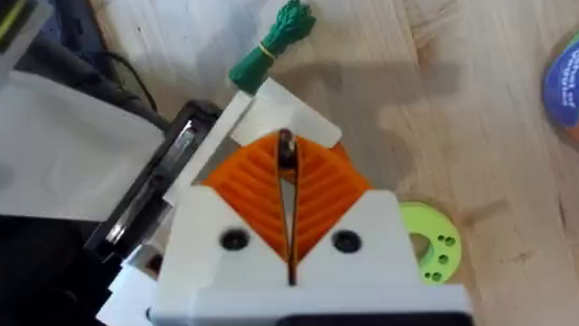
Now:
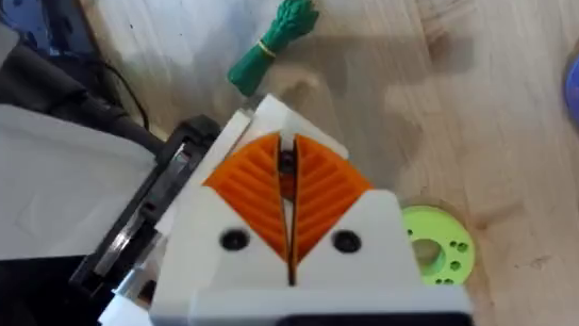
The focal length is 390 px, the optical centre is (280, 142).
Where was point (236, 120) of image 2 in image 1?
[240, 99]
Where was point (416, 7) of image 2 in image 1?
[405, 15]
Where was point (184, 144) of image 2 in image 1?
[190, 121]
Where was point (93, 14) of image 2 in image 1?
[102, 17]
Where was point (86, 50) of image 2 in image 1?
[95, 50]
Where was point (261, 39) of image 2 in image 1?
[261, 42]
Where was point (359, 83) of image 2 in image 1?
[352, 84]
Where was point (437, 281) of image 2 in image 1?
[427, 275]
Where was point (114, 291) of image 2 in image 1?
[123, 263]
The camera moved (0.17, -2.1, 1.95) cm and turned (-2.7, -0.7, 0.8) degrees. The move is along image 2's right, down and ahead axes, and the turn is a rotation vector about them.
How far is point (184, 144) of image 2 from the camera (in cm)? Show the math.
Same point in image 1: (190, 121)
Lens distortion: small
Corrected for the turn = (190, 121) rotated by (2.7, 0.7, -0.8) degrees = (194, 104)
Disparity in y = 104 - 144 = -40 px
Pixels from centre = 104 - 142 = -38 px
Depth = (focal length * move down - pixels from centre * move ahead) / disparity = (390 * (-2.1) - (-38) * 1.95) / (-40) = (-819 - (-74.1)) / (-40) = -744.9 / (-40) = 18.6 cm
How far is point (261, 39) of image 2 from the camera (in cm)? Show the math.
Same point in image 1: (261, 42)
Lens distortion: small
Corrected for the turn = (261, 42) rotated by (2.7, 0.7, -0.8) degrees = (264, 22)
Disparity in y = 22 - 39 = -17 px
Pixels from centre = 22 - 142 = -120 px
Depth = (focal length * move down - pixels from centre * move ahead) / disparity = (390 * (-2.1) - (-120) * 1.95) / (-17) = (-819 - (-234)) / (-17) = -585 / (-17) = 34.4 cm
